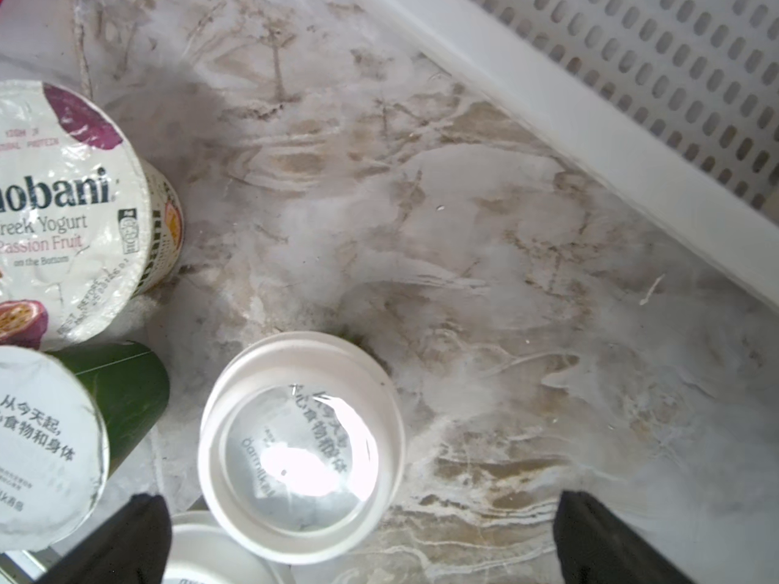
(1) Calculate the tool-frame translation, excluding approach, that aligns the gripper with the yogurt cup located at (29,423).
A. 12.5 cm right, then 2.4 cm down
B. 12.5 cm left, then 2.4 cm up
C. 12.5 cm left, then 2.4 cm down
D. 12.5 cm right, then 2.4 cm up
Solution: C
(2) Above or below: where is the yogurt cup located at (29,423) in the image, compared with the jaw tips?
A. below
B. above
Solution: B
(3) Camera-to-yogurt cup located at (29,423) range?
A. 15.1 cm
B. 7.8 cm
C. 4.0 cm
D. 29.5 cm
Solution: A
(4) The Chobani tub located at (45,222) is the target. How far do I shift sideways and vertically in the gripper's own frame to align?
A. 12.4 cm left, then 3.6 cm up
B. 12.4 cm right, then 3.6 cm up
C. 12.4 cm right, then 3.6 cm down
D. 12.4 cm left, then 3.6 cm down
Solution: A
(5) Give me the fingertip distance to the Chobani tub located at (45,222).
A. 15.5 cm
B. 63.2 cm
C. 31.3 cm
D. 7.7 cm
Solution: A
